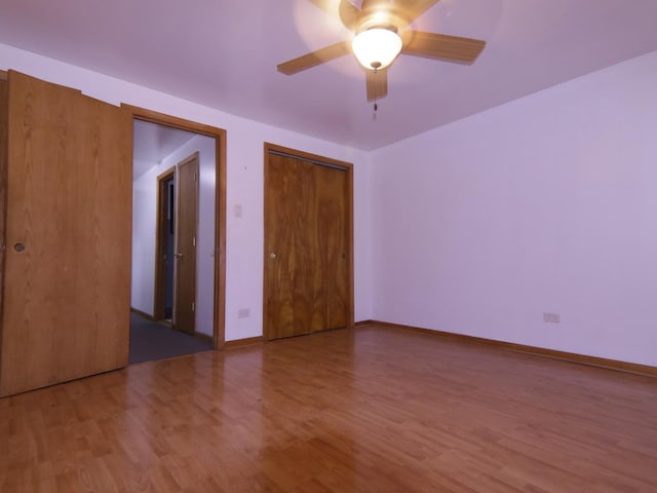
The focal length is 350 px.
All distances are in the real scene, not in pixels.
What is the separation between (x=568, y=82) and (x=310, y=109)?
95.1 inches

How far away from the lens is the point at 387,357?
10.4 ft

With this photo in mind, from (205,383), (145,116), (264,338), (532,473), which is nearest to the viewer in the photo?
(532,473)

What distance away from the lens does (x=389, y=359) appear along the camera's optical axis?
3111 mm

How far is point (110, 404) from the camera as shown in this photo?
2.14m

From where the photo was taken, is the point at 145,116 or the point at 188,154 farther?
the point at 188,154

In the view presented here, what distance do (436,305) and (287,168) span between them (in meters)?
2.45

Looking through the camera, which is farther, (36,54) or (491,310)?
(491,310)

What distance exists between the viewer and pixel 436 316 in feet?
13.5

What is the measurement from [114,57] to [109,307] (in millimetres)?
1963

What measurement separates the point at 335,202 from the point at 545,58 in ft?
8.93

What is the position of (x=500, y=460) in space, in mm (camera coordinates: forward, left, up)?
(1517, -755, -940)

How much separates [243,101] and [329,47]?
66.6 inches

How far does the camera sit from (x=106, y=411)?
2039 millimetres

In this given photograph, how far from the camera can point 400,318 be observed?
455cm

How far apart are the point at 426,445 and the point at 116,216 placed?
276 centimetres

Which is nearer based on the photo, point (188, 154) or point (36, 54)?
point (36, 54)

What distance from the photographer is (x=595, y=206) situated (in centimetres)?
295

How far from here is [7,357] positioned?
2242 mm

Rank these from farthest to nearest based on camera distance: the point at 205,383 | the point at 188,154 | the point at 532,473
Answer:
the point at 188,154 > the point at 205,383 > the point at 532,473

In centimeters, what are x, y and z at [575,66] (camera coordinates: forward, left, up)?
(288, -206, 150)

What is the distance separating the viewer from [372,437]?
1.72 meters

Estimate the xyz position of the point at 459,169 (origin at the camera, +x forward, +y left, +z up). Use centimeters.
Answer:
(397, -151, 88)
